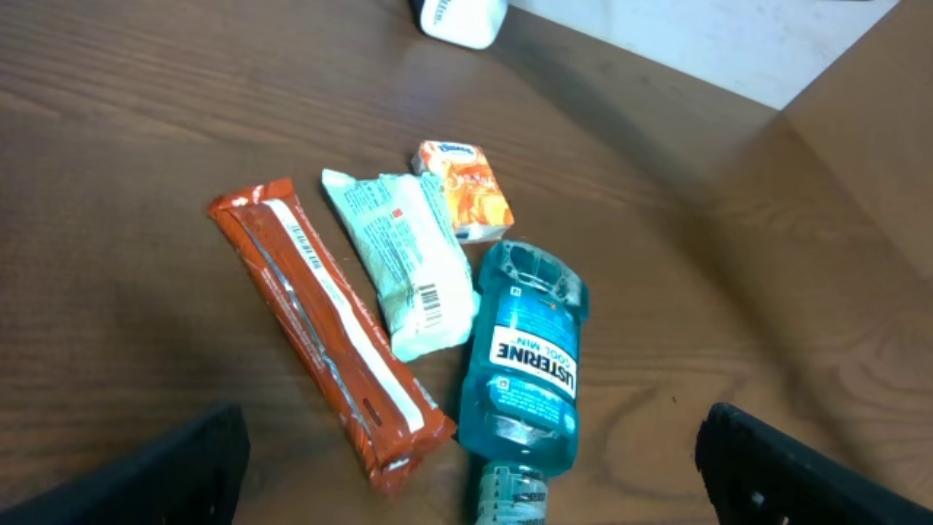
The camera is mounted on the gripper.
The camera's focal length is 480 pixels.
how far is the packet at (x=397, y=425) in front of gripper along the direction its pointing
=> 101 mm.
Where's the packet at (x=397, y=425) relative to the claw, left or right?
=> Left.
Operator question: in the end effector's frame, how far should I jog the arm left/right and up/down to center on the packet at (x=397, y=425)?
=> Left by 34 mm / down by 99 mm.
